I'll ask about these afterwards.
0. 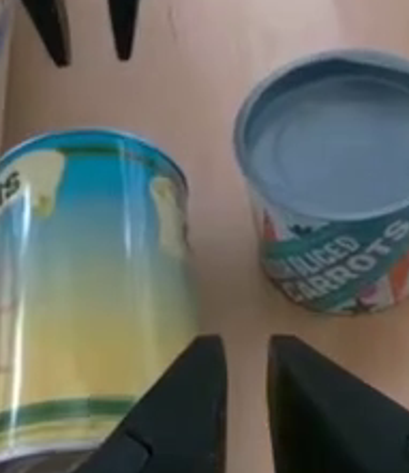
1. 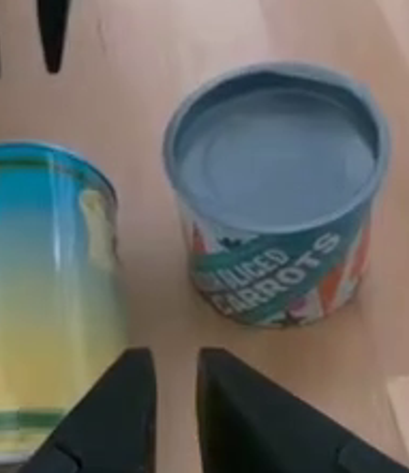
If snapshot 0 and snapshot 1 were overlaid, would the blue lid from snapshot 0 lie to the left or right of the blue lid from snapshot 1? Right
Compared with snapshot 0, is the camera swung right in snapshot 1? Yes
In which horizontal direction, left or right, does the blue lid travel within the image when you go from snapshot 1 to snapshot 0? Right
